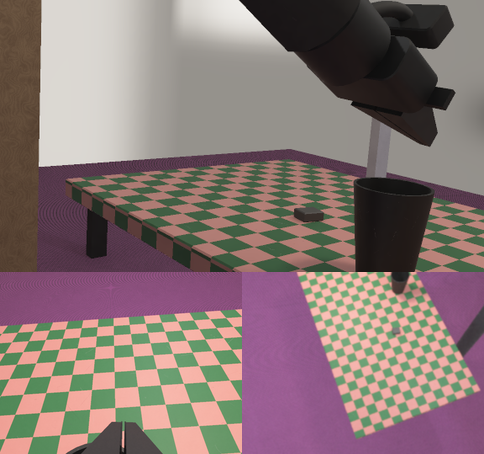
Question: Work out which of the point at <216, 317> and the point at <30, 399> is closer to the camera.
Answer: The point at <30, 399>

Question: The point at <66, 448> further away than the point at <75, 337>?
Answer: No

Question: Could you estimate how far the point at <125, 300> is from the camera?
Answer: 257.8 cm

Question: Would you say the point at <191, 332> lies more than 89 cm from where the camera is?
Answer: No

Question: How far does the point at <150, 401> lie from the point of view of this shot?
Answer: 30.1 cm

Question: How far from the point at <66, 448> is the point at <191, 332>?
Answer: 33.8 cm

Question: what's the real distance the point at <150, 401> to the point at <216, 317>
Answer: 30.2 cm

